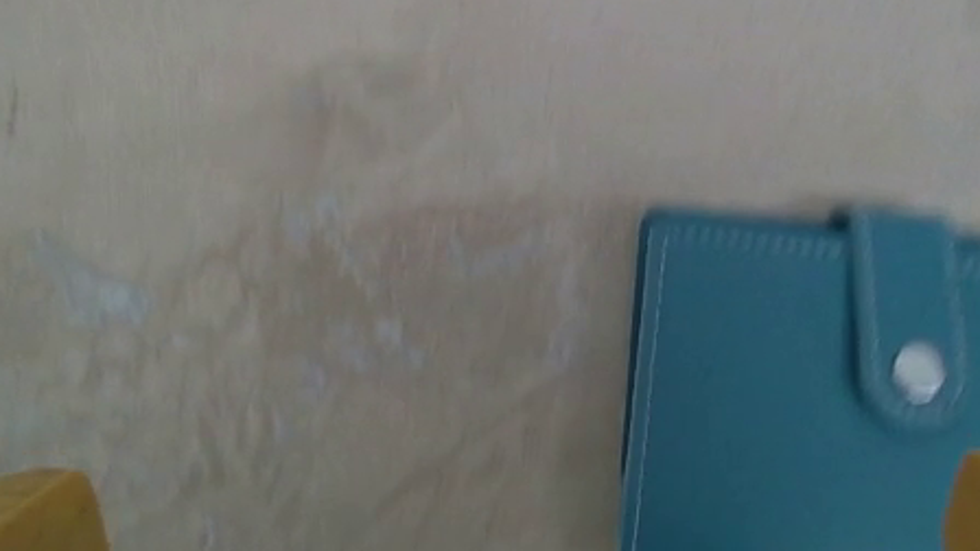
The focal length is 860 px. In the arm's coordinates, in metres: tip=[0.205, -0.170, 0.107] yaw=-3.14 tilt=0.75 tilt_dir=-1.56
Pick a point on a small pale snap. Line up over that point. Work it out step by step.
Small pale snap: at (915, 368)
Going straight down, the gripper lands at: (515, 473)
Gap right in the image ≈ 0.076 m
Gap up in the image ≈ 0.020 m
Image right, in the arm's axes = (cos(yaw), sin(yaw)) = (cos(-3.14), sin(-3.14)) = (-1.000, -0.002)
Image up, in the arm's axes = (-sin(yaw), cos(yaw)) = (0.002, -1.000)
Move = gap right × image right + gap up × image up = 0.076 × (-1.000, -0.002) + 0.020 × (0.002, -1.000) = (-0.076, -0.020) m
Target = tip + move = (0.205, -0.170) + (-0.076, -0.020) = (0.129, -0.190) m
Length of the move = √((-0.076)² + (-0.020)²) = 0.079 m
Already lined up (within 0.02 m)? 0.079 ≥ 0.02, so no
